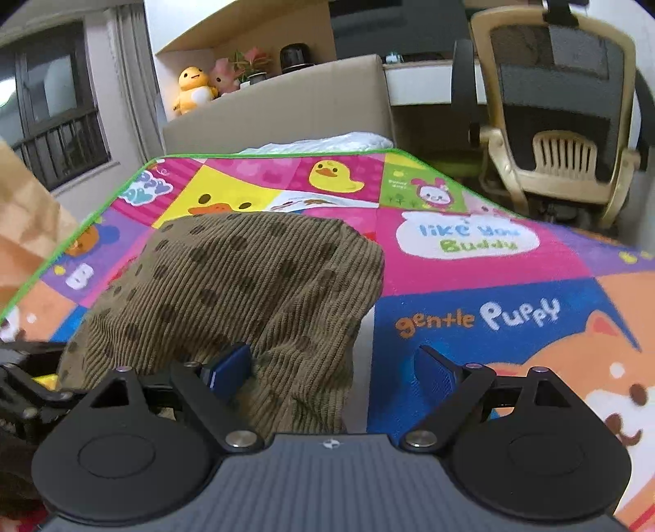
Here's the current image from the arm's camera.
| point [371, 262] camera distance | 0.133 meters |
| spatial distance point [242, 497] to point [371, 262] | 0.108 meters |
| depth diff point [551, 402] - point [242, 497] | 0.030 meters |
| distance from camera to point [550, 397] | 0.070 meters |
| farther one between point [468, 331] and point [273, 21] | point [273, 21] |
